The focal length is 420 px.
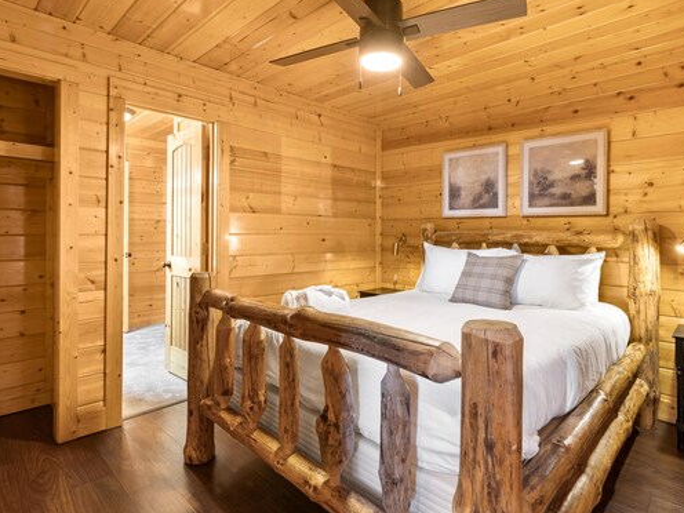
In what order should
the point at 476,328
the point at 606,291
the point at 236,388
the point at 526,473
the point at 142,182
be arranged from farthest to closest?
1. the point at 142,182
2. the point at 606,291
3. the point at 236,388
4. the point at 526,473
5. the point at 476,328

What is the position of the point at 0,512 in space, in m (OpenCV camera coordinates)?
(-1.49, 1.13, 1.95)

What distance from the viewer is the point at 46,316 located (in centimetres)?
321

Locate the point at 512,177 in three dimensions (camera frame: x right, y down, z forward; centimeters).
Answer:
(145, -67, 345)

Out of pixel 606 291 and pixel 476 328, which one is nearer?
pixel 476 328

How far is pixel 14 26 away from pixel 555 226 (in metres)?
3.72

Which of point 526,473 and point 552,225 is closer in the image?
point 526,473

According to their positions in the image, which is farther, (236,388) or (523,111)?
(523,111)

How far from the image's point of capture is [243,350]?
2009 millimetres

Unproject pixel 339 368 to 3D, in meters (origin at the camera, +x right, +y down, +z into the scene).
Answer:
(0.00, 0.39, 1.45)

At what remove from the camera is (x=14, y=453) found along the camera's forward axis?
2.48m

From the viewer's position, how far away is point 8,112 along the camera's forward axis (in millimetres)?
2971

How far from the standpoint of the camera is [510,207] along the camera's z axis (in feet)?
11.4

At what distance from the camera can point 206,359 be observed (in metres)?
2.30

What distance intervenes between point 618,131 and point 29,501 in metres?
4.06

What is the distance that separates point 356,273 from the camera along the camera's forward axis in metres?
4.33

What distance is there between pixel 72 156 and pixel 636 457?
3.75 meters

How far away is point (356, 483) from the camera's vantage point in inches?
60.5

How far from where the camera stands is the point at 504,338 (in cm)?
95

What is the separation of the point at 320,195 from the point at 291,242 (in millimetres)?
564

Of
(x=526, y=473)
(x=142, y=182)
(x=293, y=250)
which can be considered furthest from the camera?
(x=142, y=182)

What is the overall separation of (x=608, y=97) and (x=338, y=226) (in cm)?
249

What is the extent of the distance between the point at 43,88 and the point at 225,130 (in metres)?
1.20
